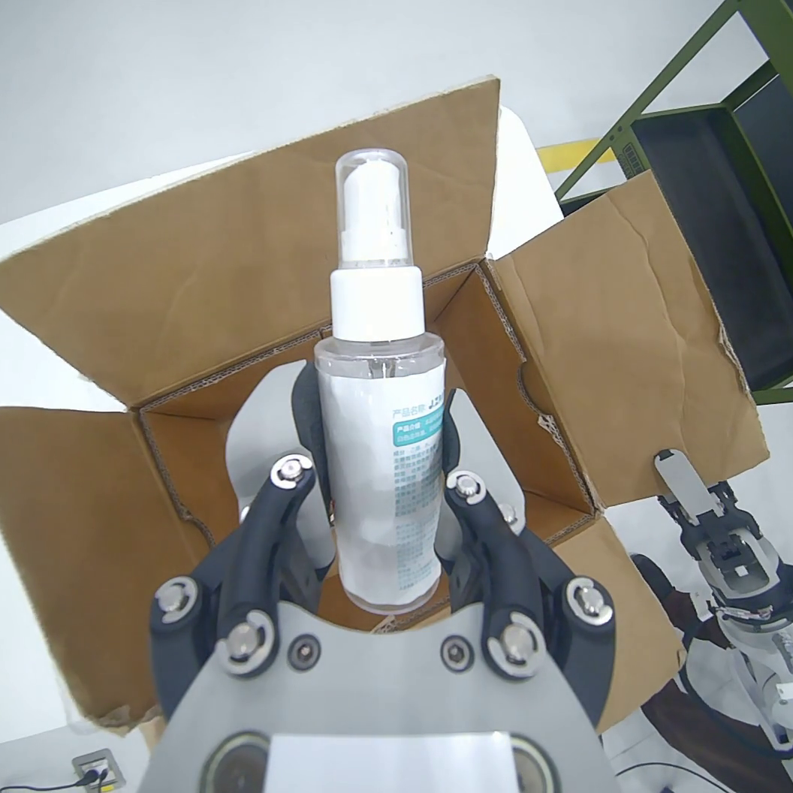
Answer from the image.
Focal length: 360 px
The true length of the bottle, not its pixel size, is 14.9 cm.
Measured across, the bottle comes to 3.7 cm.
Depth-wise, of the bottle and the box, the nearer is the bottle.
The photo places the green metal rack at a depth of 79.8 cm.
